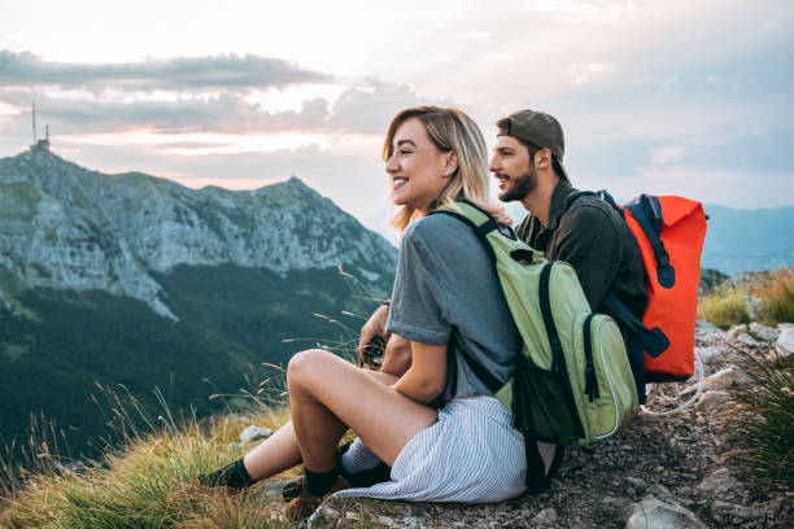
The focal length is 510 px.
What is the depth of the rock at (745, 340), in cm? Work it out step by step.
Edges: (734, 337), (760, 342)
Real size: about 29.9 cm
Apparent size = sqrt((760 - 734)^2 + (342 - 337)^2) = 26 px
Distance = focal length * real size / apparent size = 510 * 29.9 / 26 = 586.5 cm
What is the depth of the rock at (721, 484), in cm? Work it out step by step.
Edges: (695, 492), (735, 477)
Real size: about 23.6 cm
Apparent size = sqrt((735 - 695)^2 + (492 - 477)^2) = 43 px
Distance = focal length * real size / apparent size = 510 * 23.6 / 43 = 279.9 cm
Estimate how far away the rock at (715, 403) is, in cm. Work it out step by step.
Edges: (697, 402), (730, 402)
Real size: about 24.7 cm
Apparent size = 730 - 697 = 33 px
Distance = focal length * real size / apparent size = 510 * 24.7 / 33 = 381.7 cm
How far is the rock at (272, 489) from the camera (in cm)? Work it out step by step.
Edges: (261, 490), (282, 490)
Real size: about 14.1 cm
Apparent size = 282 - 261 = 21 px
Distance = focal length * real size / apparent size = 510 * 14.1 / 21 = 342.4 cm
